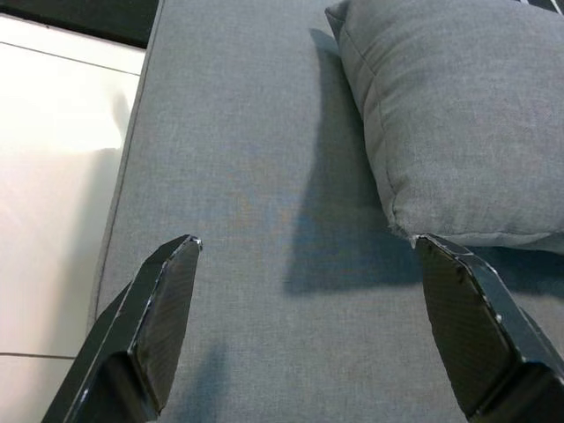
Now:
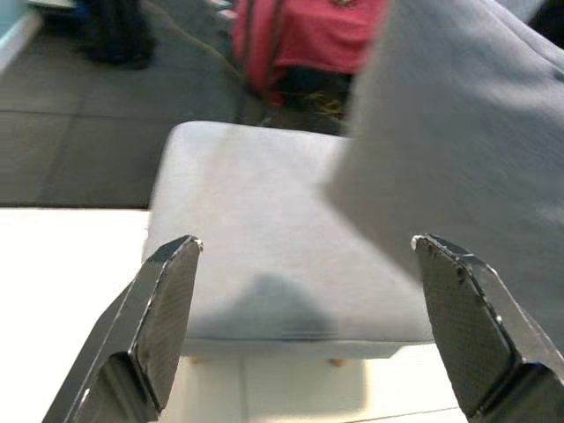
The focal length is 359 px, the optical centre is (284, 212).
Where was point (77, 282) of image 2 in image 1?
[40, 127]
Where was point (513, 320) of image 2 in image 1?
on the gripper
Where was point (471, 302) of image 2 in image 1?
on the gripper
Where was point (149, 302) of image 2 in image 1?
on the gripper
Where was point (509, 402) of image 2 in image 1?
on the gripper
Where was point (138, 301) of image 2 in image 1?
on the gripper
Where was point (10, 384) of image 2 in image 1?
out of view
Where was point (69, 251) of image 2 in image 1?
[34, 85]
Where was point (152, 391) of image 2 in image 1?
on the gripper
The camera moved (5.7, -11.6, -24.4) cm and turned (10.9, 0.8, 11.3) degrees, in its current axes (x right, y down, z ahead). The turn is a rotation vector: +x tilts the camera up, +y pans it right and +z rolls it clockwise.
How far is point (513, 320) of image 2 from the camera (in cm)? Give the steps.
Match in image 1: it moves with the camera, so can't triangulate
Depth by eye ≈ 7.2 cm
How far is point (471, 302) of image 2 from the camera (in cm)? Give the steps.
Match in image 1: it moves with the camera, so can't triangulate
Depth by eye ≈ 8.0 cm
